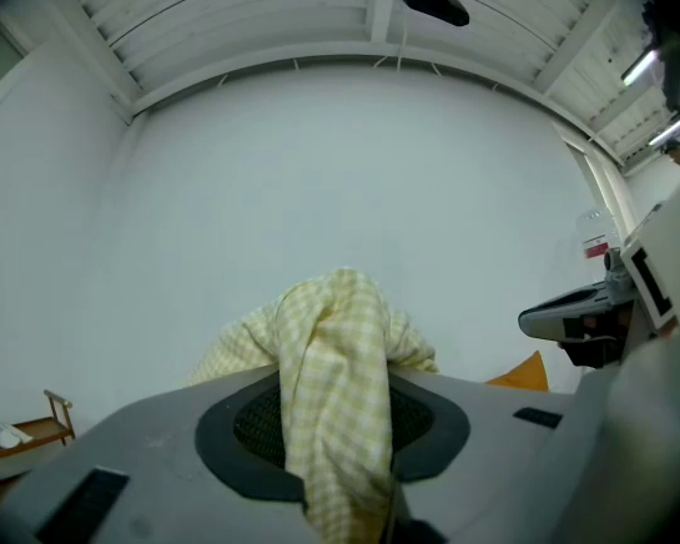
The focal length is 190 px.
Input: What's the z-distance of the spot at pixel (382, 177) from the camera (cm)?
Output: 74 cm
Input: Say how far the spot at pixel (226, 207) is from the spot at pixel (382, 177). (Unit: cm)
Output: 65 cm
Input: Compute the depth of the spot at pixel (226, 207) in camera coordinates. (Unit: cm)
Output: 64 cm
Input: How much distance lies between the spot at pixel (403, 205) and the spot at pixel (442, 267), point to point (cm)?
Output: 29 cm
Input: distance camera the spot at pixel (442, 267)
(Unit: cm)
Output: 68 cm
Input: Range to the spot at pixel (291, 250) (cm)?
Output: 64 cm
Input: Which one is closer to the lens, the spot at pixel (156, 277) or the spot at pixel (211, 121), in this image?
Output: the spot at pixel (156, 277)
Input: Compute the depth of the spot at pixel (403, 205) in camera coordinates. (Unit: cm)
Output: 72 cm
